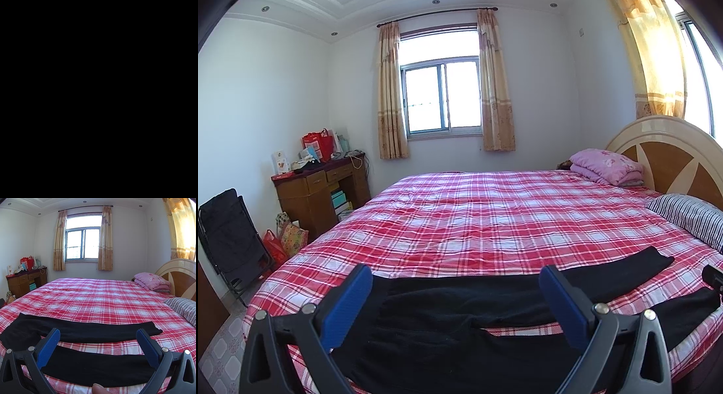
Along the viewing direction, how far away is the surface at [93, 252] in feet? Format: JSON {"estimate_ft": 7}
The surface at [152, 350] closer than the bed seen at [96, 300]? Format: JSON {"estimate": true}
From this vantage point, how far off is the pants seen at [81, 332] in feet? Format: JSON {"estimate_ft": 1}
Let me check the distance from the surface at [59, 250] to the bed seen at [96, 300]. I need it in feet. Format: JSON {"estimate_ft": 7}
